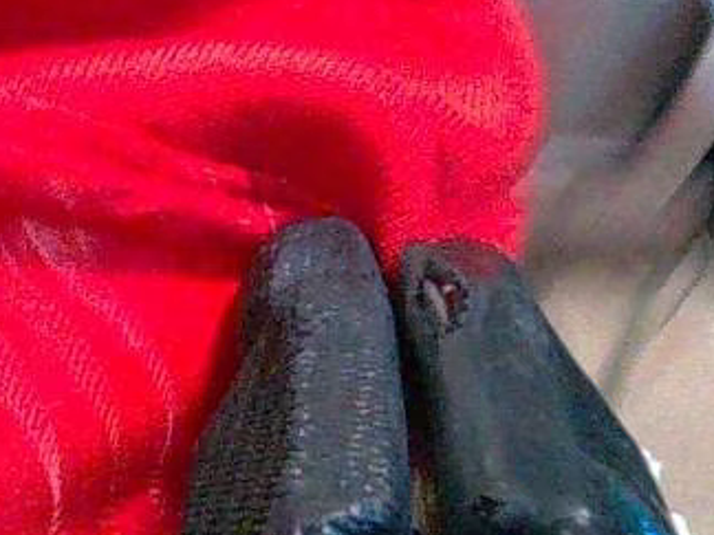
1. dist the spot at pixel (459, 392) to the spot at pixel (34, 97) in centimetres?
about 5.2 cm
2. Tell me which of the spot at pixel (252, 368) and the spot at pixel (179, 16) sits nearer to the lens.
the spot at pixel (252, 368)
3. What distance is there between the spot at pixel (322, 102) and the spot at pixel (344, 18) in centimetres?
about 1.3 cm
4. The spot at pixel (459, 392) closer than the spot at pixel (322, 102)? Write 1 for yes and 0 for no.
1
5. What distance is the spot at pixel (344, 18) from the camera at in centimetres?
about 9.9 cm
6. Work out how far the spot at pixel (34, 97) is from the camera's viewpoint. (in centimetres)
about 8.8 cm
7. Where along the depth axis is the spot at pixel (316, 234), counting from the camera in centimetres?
about 8.5 cm
